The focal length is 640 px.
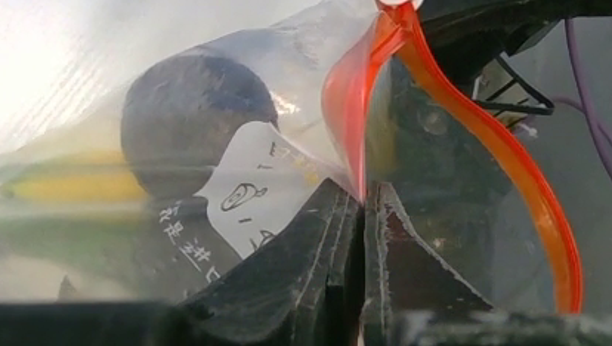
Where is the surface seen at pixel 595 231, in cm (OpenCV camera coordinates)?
(26.3, 5.4, 56.2)

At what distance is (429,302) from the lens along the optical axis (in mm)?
81

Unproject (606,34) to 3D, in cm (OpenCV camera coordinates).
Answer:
(36.0, -16.5, 72.0)

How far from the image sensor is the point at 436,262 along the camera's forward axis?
3.73 inches

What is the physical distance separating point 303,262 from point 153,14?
1.262ft

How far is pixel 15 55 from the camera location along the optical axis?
393 mm

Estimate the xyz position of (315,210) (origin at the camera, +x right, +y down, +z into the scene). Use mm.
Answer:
(2, 7, 122)

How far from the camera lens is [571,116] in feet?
2.02

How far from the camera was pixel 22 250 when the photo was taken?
299 millimetres

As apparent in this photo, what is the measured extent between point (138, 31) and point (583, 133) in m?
0.43

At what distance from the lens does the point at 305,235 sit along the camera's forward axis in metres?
0.11

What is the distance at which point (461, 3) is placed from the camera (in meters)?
0.22

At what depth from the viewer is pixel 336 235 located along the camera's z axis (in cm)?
11.0

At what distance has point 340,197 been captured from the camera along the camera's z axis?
13.1 cm
